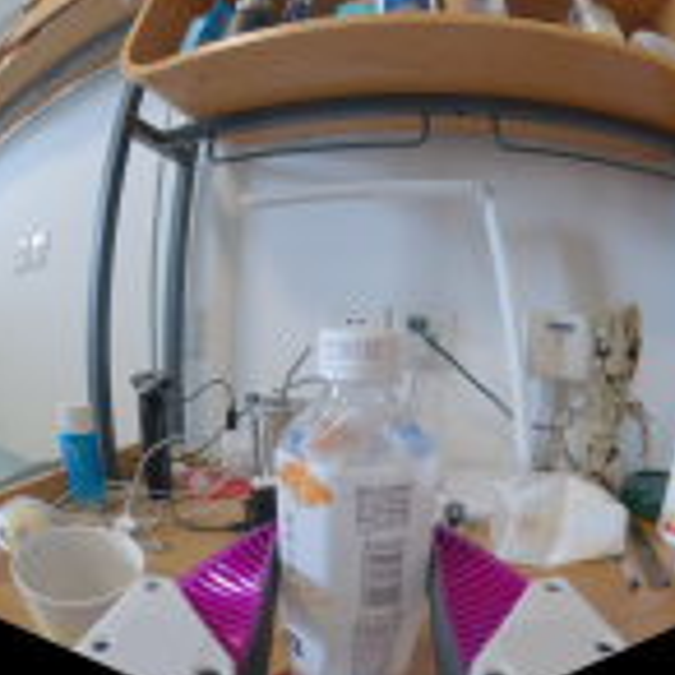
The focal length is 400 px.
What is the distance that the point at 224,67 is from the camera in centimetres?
36.4

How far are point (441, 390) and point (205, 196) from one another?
484 mm

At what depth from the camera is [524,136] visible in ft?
1.580

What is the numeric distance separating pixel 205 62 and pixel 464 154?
37.2 cm

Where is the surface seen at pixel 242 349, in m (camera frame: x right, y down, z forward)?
(-0.145, 0.016, 0.607)

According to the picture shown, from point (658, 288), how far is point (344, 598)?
2.019 feet

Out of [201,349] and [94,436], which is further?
[201,349]

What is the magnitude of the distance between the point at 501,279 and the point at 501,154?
209 millimetres

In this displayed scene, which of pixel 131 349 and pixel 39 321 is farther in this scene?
pixel 39 321

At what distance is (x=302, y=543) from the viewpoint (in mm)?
104

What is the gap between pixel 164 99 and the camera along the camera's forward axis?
0.426 m

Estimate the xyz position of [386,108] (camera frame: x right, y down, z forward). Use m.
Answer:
(0.057, -0.281, 0.434)

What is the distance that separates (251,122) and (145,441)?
425mm

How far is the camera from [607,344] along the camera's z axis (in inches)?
13.86

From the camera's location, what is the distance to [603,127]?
36.6 cm

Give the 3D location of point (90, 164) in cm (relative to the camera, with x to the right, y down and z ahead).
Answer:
(-55.7, -39.9, 71.8)

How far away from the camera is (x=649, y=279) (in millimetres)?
460

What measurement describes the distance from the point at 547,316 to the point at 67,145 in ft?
3.581

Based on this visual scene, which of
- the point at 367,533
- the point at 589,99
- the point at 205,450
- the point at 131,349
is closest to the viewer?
the point at 367,533

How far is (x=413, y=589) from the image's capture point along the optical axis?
0.347 ft

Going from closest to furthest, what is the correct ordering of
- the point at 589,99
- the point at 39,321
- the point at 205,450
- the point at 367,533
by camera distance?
the point at 367,533 → the point at 589,99 → the point at 205,450 → the point at 39,321

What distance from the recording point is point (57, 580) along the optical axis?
171mm

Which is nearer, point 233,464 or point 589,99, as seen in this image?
point 589,99
